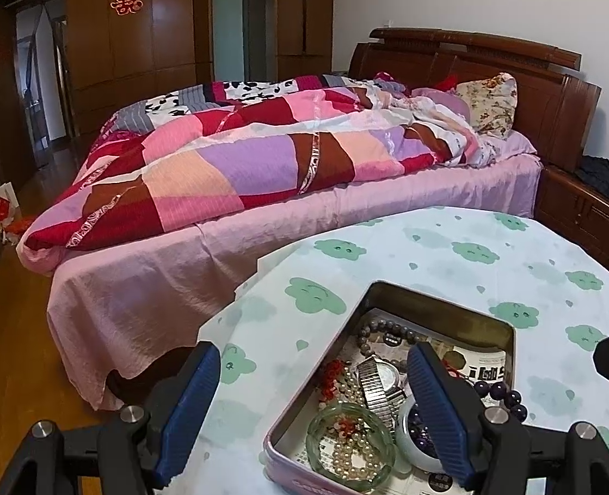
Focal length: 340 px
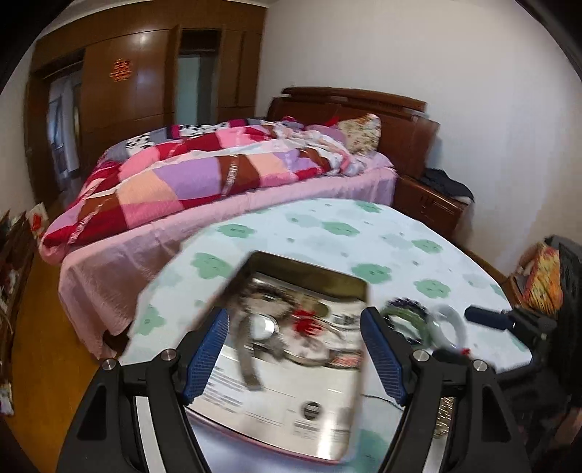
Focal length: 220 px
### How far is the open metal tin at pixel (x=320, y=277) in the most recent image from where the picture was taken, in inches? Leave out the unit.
10.4

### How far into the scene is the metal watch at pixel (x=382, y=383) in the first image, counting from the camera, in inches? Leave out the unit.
9.7

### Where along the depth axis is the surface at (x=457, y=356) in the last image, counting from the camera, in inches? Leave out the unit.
4.5

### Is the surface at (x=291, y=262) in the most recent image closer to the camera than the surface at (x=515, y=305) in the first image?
Yes.

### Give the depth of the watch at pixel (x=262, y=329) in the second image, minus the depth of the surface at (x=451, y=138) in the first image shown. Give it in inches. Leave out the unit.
-36.5

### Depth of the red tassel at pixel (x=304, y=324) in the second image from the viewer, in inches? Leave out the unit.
9.3

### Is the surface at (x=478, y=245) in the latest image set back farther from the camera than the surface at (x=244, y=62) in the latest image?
No.

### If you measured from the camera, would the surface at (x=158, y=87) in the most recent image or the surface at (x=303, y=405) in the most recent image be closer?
surface at (x=303, y=405) in the most recent image

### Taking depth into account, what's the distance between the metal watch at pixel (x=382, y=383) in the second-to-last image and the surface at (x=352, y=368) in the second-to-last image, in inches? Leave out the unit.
1.3

